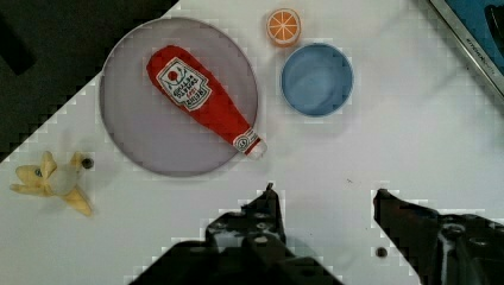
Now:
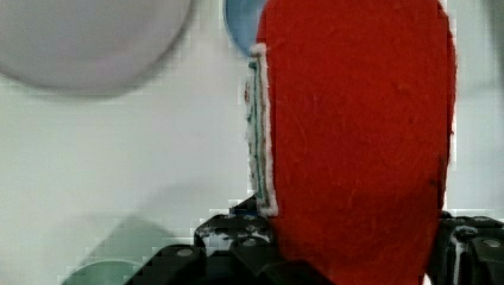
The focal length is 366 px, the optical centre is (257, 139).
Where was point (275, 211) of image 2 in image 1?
moved
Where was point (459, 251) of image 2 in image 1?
on the gripper
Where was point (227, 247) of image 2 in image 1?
on the gripper
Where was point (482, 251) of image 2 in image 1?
on the gripper
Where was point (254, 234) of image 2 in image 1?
on the gripper
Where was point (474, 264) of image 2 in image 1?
on the gripper
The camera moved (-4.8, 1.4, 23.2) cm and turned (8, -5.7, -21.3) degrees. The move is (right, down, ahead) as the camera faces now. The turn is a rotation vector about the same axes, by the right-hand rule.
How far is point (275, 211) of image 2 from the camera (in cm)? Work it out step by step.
In image 1: it moved, so can't triangulate
Depth by eye ≈ 11.6 cm
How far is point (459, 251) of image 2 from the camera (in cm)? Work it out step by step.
In image 1: it moves with the camera, so can't triangulate
Depth by eye ≈ 11.6 cm
